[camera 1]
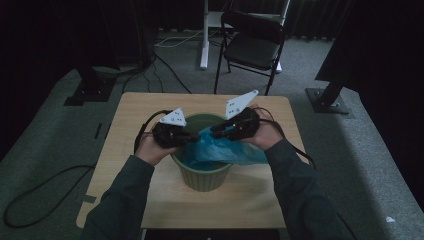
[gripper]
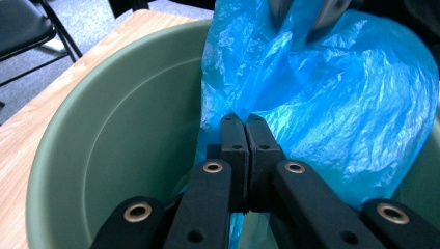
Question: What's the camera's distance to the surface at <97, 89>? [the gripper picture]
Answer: 15.0 centimeters

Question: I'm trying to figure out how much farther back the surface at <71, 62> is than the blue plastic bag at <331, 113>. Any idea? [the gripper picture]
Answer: 129.0 centimeters

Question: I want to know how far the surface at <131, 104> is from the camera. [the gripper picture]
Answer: 17.8 centimeters

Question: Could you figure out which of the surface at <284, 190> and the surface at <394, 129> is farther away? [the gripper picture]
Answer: the surface at <394, 129>

